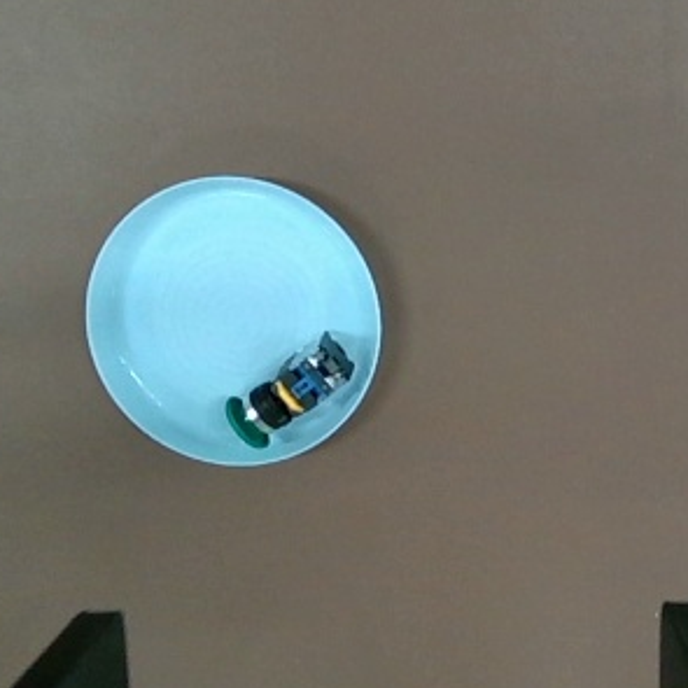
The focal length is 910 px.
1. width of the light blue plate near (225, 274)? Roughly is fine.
18 cm
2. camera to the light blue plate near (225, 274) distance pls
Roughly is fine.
57 cm
